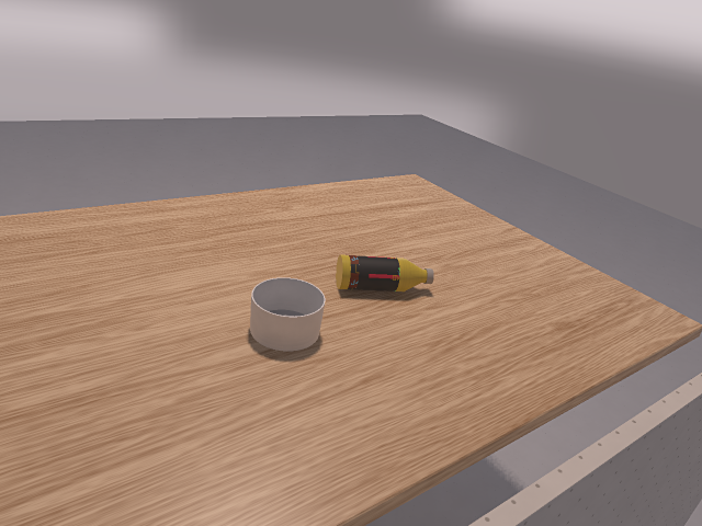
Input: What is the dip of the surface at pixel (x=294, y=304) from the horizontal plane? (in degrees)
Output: 87°
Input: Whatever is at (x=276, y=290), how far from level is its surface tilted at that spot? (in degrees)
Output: 89°
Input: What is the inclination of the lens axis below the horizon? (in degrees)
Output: 28°
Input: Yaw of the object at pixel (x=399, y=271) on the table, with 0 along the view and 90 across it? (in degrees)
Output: 76°
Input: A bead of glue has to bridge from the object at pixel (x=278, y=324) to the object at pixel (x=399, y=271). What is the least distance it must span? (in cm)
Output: 9.8 cm
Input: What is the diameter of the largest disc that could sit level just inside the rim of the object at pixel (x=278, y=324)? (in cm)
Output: 11.2 cm
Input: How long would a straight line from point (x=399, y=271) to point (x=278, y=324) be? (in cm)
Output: 29.2 cm
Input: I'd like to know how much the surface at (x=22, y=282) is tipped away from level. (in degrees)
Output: 0°
